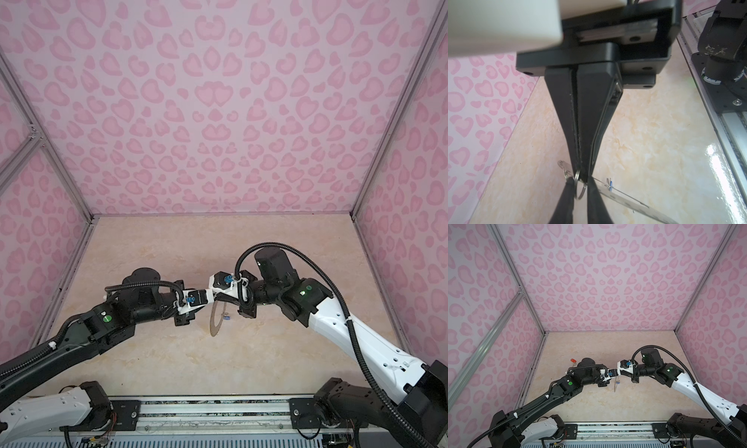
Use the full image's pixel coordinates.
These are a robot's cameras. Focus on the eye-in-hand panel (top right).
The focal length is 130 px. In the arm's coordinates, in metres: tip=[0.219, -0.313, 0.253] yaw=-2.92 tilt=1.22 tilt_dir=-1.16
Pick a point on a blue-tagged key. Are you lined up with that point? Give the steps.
Blue-tagged key: at (610, 184)
Where the gripper would land if it went straight down: (631, 210)
Gap right in the picture ~ -0.036 m
Gap up in the picture ~ 0.049 m
Picture right, in the arm's axes = (cos(yaw), sin(yaw)) = (cos(-2.92), sin(-2.92)) = (-0.976, -0.220)
Picture up, in the arm's axes = (-sin(yaw), cos(yaw)) = (0.220, -0.976)
Move = gap right * picture right + gap up * picture up = -0.036 * (-0.976, -0.220) + 0.049 * (0.220, -0.976) = (0.046, -0.040) m
New position = tip + move = (0.219, -0.313) + (0.046, -0.040) = (0.265, -0.353) m
Length of the move = sqrt(0.046**2 + (-0.040)**2) = 0.061 m
Lined up (within 0.02 m)? 0.061 >= 0.02, so no
